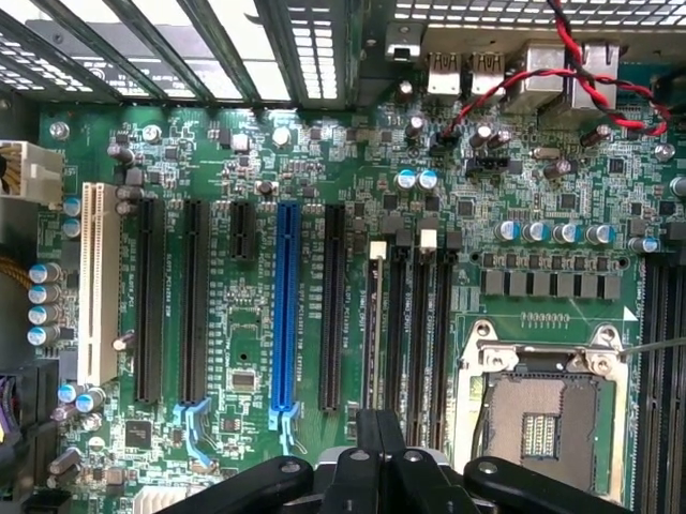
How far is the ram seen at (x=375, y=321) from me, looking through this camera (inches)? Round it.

It's 7 inches away.

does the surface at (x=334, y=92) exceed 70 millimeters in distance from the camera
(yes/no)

Yes

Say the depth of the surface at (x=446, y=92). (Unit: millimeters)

172 millimeters, roughly.

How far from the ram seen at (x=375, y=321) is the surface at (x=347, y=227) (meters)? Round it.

0.04 meters or so.

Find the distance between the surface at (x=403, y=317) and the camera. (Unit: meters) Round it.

The surface at (x=403, y=317) sits about 0.19 meters away.

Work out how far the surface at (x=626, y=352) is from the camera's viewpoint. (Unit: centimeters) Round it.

That's 18 centimeters.

